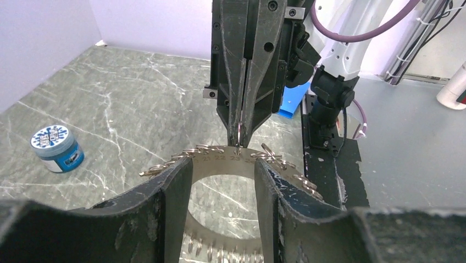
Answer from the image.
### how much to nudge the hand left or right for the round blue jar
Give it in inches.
left 12.1 inches

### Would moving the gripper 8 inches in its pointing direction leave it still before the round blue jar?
no

